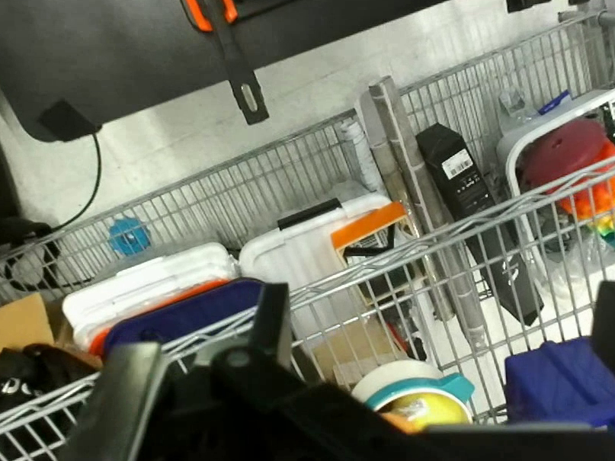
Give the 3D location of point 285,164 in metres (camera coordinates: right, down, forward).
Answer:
(-0.045, -0.138, 1.187)

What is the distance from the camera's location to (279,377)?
10.6cm

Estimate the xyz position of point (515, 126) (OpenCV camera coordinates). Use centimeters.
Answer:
(42.0, -20.9, 110.8)

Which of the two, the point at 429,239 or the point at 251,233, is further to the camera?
the point at 251,233

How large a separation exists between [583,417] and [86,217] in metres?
1.076

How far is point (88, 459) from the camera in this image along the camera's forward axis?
87 mm

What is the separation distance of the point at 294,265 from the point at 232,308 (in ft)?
0.441

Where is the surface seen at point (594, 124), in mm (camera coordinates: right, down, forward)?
(523, -193, 990)

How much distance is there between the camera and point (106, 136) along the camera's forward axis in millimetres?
1189

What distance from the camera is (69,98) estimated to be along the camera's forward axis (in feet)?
1.388

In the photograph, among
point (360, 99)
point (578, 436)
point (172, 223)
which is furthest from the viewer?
point (172, 223)

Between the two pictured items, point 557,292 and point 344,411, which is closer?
point 344,411

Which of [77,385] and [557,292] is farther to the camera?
[557,292]

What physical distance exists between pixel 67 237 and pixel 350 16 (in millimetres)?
985

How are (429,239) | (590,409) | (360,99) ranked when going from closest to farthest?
(590,409)
(429,239)
(360,99)

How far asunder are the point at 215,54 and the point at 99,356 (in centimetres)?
70.1

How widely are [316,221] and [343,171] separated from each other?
0.246m

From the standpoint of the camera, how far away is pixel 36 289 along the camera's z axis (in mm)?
1246

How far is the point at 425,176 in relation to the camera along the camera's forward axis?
111.4 cm

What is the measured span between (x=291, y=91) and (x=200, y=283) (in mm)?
443

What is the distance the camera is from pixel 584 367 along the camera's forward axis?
55.0 centimetres

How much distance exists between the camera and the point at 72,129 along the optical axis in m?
0.433

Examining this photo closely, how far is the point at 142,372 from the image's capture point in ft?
0.360
